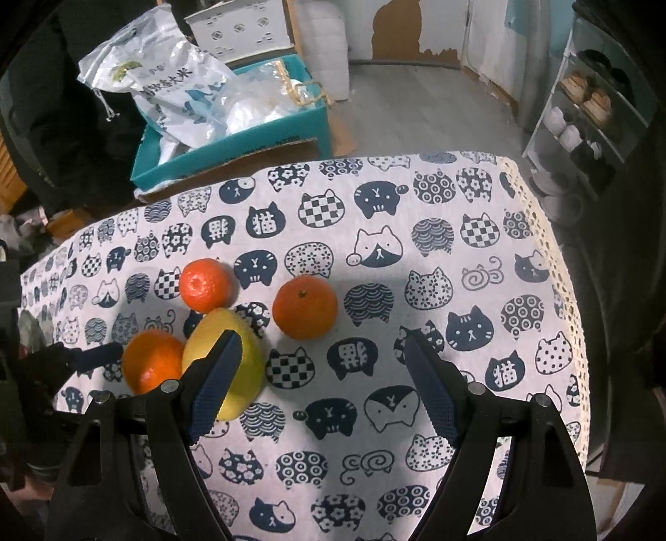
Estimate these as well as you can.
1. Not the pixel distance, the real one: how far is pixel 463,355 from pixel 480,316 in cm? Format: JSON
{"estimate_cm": 3.5}
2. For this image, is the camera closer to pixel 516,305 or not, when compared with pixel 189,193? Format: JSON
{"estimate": true}
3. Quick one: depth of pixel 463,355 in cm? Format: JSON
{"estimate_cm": 17.3}
